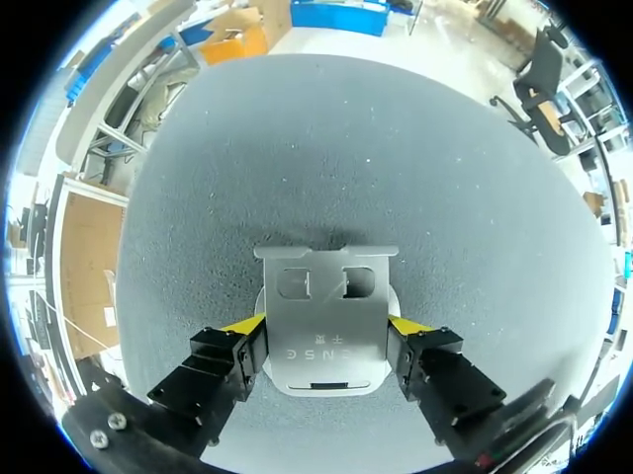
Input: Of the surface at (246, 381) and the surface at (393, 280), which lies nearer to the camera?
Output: the surface at (246, 381)
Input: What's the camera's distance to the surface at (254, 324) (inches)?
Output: 3.5 in
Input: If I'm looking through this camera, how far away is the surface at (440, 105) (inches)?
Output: 4.8 in
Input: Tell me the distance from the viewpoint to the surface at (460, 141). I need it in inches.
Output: 4.7 in
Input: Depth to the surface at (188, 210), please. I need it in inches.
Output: 4.6 in
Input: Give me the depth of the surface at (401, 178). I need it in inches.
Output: 4.6 in
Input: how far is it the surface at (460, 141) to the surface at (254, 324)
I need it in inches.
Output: 7.1 in
